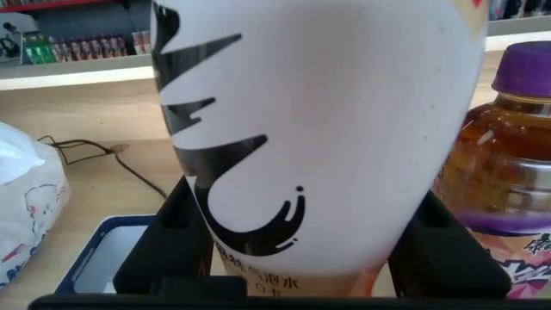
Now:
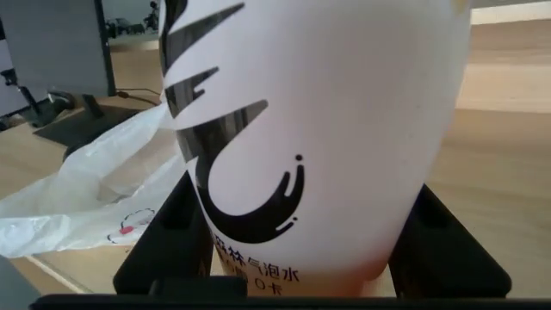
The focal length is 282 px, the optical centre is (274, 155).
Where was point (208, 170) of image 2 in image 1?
on the gripper
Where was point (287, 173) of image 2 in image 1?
moved
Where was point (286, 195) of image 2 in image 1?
moved
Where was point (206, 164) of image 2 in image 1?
on the gripper
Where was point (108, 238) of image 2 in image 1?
out of view
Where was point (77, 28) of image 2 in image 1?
out of view
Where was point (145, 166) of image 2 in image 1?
out of view
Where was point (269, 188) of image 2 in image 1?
moved
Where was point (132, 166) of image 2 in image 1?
out of view
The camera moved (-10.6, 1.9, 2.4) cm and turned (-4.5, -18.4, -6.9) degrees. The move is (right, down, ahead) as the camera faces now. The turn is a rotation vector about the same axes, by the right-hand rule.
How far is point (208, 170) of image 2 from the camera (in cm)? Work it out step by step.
Match in image 1: it moves with the camera, so can't triangulate
Depth by eye ≈ 6.8 cm
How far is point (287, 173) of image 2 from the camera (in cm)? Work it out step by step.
Match in image 1: it moved, so can't triangulate
Depth by eye ≈ 6.1 cm
